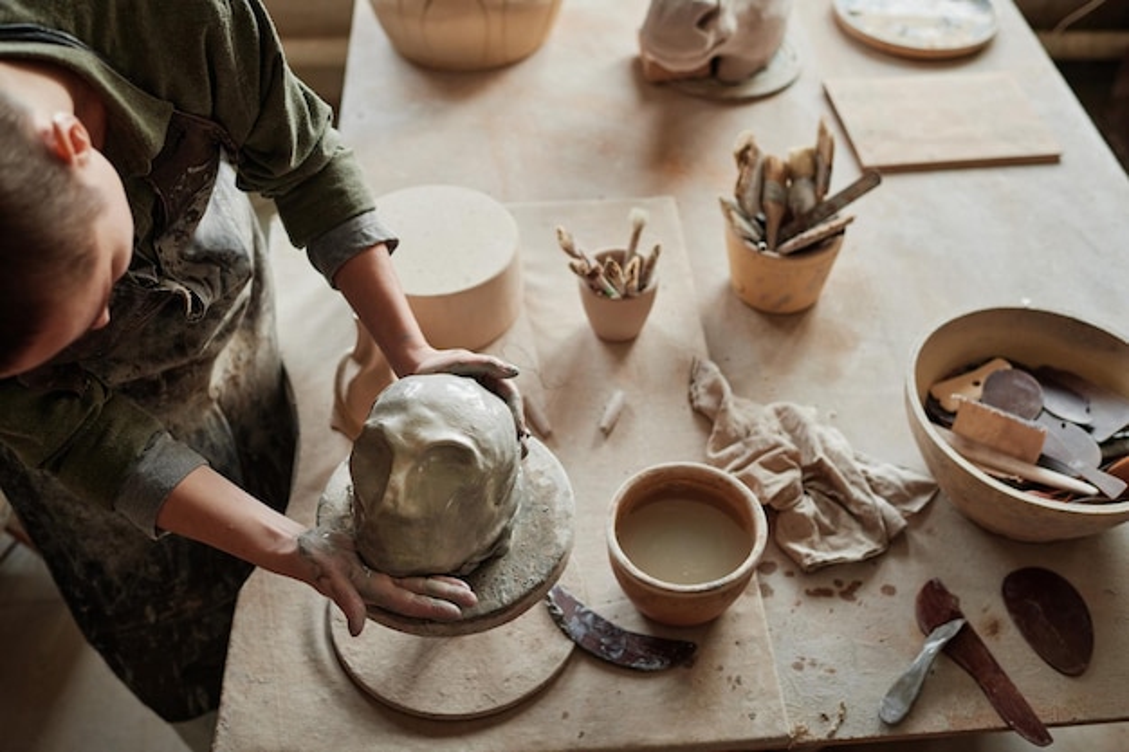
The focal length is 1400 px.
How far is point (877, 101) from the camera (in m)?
1.94
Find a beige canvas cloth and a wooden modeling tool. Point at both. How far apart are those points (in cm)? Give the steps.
Beige canvas cloth: at (807, 475), depth ≈ 148.0 cm
Wooden modeling tool: at (830, 204), depth ≈ 160.2 cm
Offset across the image ≈ 30.4 cm
Depth offset = 160.2 - 148.0 = 12.2 cm
Total distance = √(offset across the image² + depth offset²) = √(30.4² + 12.2²) = 32.8 cm
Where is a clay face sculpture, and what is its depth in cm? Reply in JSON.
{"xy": [435, 476], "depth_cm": 117.3}
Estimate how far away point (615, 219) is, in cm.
177.5
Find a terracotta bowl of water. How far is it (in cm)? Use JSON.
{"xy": [684, 541], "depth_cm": 136.7}
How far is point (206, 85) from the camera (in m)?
1.21
